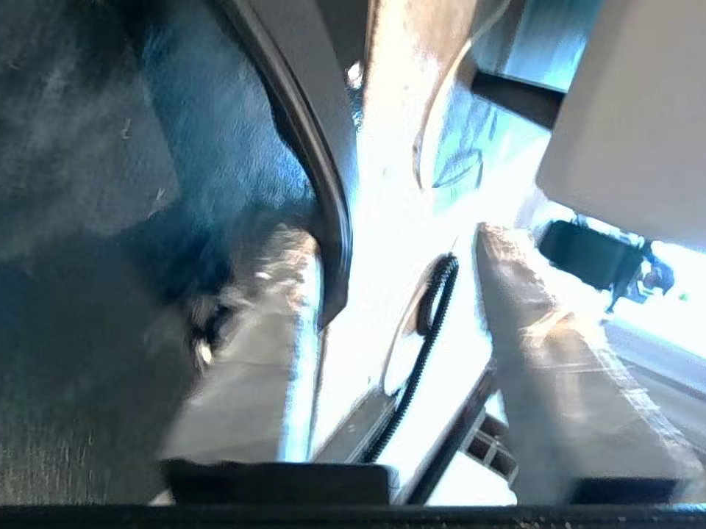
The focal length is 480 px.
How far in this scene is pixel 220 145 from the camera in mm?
313

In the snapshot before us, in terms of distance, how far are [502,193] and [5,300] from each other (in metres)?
0.95

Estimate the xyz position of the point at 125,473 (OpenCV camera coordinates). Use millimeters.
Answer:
(-185, 170, 377)

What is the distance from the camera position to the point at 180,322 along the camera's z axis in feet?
1.16

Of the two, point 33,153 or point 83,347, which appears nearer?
point 33,153

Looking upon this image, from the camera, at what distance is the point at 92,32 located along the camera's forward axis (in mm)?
217

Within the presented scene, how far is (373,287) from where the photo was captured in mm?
684

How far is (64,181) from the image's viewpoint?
23.6 cm

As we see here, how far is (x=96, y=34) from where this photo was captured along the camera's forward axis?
21.9cm

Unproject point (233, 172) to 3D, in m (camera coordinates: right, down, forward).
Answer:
(-0.085, -0.065, 0.332)

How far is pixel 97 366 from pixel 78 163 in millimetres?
138

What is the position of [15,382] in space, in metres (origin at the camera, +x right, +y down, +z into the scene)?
(-0.189, 0.066, 0.259)

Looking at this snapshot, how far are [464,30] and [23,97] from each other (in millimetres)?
481

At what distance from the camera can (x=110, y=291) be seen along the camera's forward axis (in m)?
0.29

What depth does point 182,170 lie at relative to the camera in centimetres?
29.5

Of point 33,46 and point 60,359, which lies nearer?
point 33,46

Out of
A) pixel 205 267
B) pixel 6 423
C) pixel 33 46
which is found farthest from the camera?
pixel 205 267

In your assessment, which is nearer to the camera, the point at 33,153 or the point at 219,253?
the point at 33,153

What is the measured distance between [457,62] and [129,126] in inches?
17.34

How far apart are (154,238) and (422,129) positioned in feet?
1.25

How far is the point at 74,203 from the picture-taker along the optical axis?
0.24m

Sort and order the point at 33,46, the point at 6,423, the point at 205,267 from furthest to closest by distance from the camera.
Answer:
the point at 205,267 > the point at 6,423 > the point at 33,46

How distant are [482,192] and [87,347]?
0.77 meters
